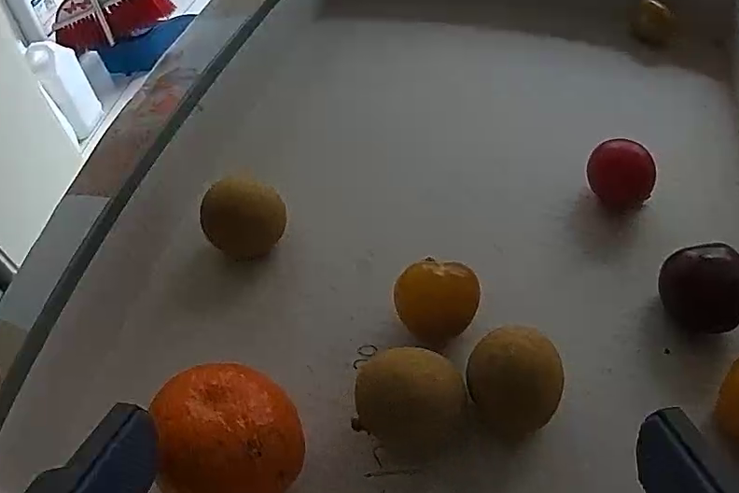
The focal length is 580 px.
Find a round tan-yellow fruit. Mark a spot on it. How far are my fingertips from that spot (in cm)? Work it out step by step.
Where the fingertips would meet: pixel (393, 394), depth ≈ 13.1 cm
Round tan-yellow fruit: pixel (241, 214), depth ≈ 16.9 cm
Forward = object depth - fingertip depth = 16.9 - 13.1 = 3.8 cm
Right of the fingertips ≈ -4.6 cm
Down from the fingertips ≈ -4.4 cm
Total distance = √(forward² + right² + down²) = √(3.8² + (-4.6)² + (-4.4)²) = 7.4 cm
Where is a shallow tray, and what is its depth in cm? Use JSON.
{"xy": [427, 91], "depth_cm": 22.3}
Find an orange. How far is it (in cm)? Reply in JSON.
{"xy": [230, 437], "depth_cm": 11.3}
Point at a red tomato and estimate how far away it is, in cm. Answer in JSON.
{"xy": [620, 167], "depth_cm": 16.8}
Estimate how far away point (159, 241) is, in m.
0.180
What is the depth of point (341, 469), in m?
0.139
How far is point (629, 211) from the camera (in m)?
0.183
